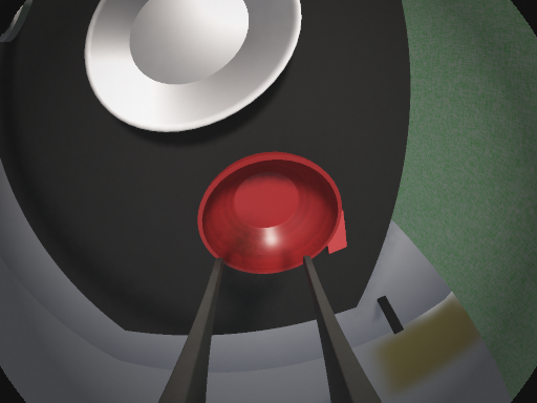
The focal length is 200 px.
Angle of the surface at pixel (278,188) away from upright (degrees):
90
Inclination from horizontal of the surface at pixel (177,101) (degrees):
29
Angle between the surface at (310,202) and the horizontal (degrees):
43
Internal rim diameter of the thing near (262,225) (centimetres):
12
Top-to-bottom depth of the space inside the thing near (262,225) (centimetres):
4
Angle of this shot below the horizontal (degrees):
58
